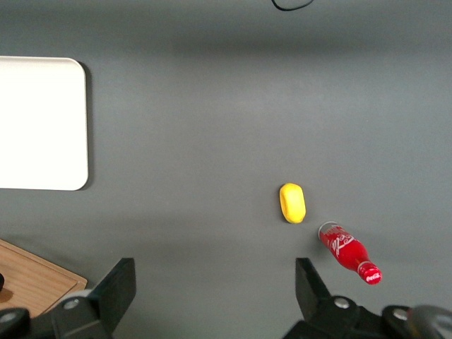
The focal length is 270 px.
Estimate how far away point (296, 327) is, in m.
0.077
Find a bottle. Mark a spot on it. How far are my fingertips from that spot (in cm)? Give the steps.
Where the fingertips would meet: pixel (212, 263), depth: about 15.5 cm
Bottle: pixel (349, 253), depth: about 44.4 cm
Forward = object depth - fingertip depth = 44.4 - 15.5 = 28.9 cm
Right of the fingertips: about 20.8 cm
Down from the fingertips: about 8.3 cm
Total distance = sqrt(forward^2 + right^2 + down^2) = sqrt(28.9^2 + 20.8^2 + 8.3^2) = 36.6 cm
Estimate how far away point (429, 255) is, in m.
0.583
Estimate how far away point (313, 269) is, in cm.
12.3
